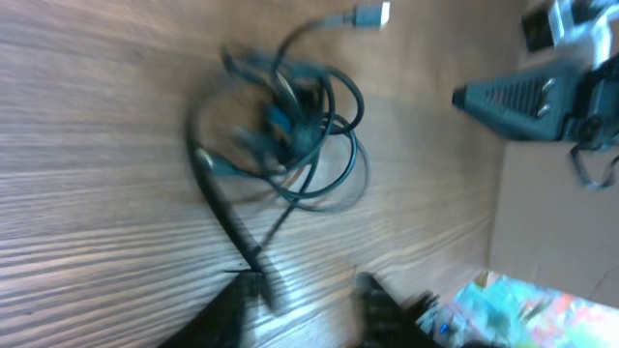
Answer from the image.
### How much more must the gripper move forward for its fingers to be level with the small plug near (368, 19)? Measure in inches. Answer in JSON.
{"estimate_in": 12.7}

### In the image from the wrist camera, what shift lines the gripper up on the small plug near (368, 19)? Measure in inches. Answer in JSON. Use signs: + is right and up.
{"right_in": 2.6, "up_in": 2.9}

